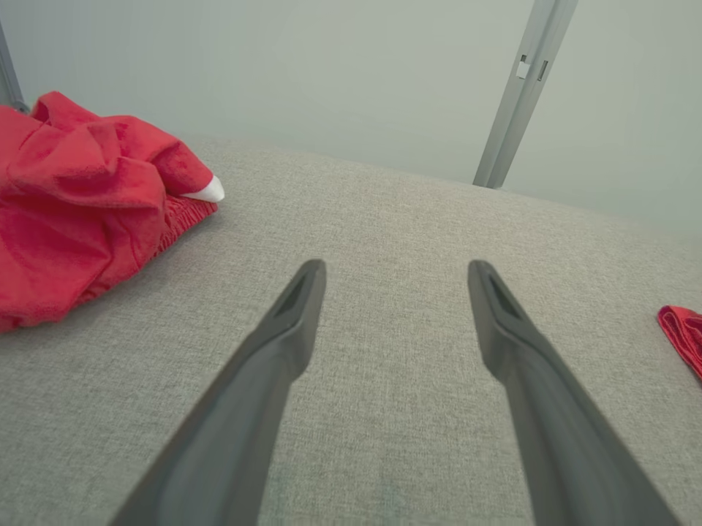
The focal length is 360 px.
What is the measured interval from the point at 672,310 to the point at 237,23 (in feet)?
2.477

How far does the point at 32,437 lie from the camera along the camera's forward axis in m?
0.164

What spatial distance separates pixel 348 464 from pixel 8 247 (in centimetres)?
20.3

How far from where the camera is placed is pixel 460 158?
0.726 metres

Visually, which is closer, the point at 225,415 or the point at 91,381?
the point at 225,415

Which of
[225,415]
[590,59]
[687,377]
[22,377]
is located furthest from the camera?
[590,59]

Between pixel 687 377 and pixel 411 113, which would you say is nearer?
pixel 687 377

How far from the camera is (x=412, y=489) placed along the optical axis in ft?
0.533

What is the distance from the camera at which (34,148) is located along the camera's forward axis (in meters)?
0.175

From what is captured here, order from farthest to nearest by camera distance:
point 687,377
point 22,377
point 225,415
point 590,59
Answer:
point 590,59 → point 687,377 → point 22,377 → point 225,415

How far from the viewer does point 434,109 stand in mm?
675

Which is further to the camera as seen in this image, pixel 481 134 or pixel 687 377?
pixel 481 134

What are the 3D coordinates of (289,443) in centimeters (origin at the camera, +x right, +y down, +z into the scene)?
(-2.9, 8.5, 17.3)

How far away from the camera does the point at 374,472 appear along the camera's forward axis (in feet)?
0.547

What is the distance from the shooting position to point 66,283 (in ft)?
0.635

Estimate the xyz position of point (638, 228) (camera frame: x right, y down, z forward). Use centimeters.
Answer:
(35.1, -4.2, 39.9)

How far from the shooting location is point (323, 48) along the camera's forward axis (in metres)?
0.641

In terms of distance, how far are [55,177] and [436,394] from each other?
0.211 meters

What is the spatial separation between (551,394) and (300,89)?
73.6 centimetres

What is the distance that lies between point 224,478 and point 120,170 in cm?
18.5

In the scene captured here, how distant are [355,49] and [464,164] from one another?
0.310 metres

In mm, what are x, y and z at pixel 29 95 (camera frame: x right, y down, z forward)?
(-674, -352, 767)

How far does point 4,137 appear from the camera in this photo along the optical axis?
17.2 cm
